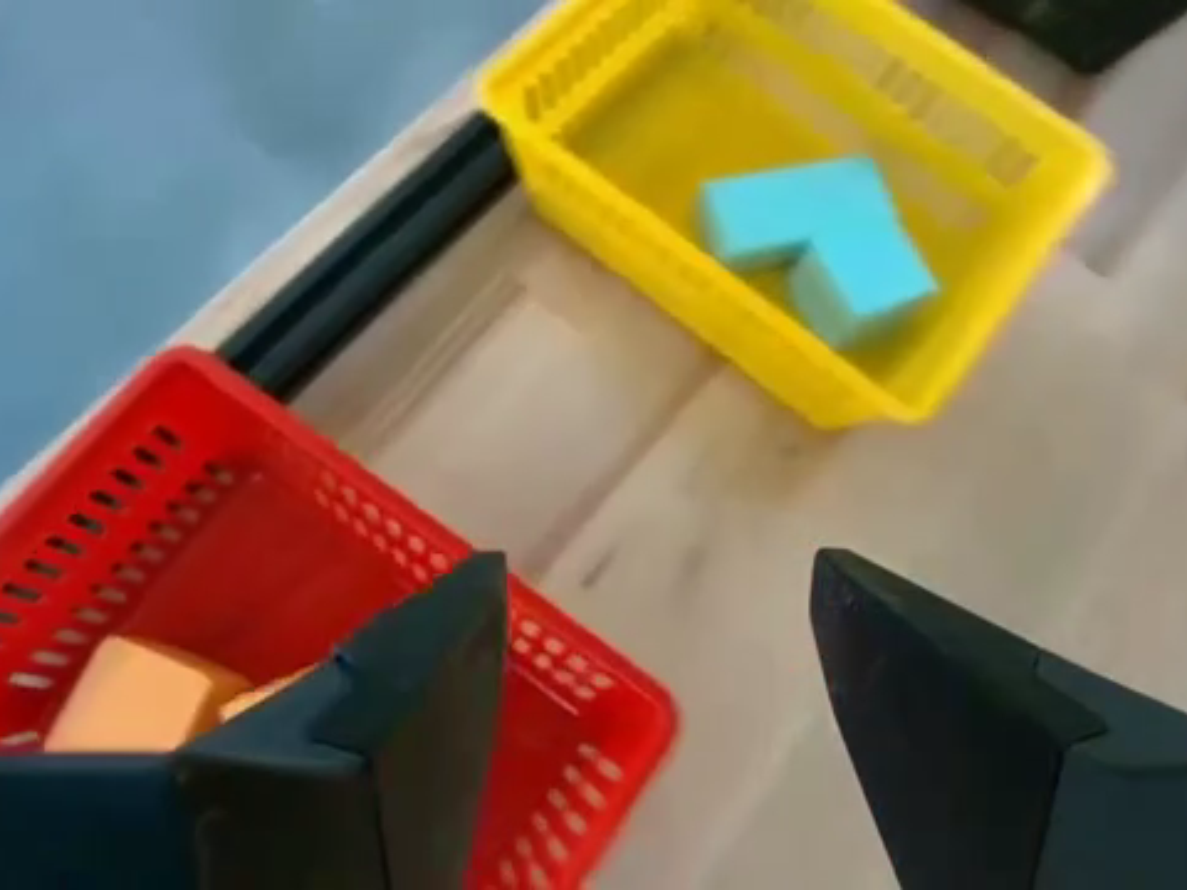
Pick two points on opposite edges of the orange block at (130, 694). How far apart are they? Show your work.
Real size ≈ 3.9 cm
Edge pixels: (70, 694), (236, 694)
Size in pixels = 236 - 70 = 166 px
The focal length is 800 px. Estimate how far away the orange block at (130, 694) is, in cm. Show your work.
Distance from the camera = focal length * real size / size in pixels = 800 * 3.9 / 166 = 18.8 cm
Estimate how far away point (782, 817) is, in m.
0.224
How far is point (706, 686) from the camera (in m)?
0.233
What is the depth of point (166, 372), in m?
0.196
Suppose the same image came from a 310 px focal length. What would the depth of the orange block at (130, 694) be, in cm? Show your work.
Distance from the camera = focal length * real size / size in pixels = 310 * 3.9 / 166 = 7.3 cm
